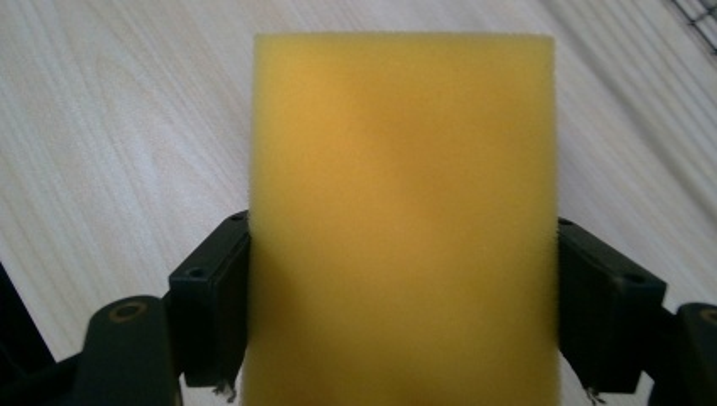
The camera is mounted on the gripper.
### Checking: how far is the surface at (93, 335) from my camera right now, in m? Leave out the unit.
0.057

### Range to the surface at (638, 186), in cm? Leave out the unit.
12.9

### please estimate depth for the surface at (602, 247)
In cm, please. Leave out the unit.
7.5

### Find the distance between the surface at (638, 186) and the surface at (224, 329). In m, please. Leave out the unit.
0.141

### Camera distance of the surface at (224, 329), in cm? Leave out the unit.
6.9

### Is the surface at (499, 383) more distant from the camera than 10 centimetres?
no

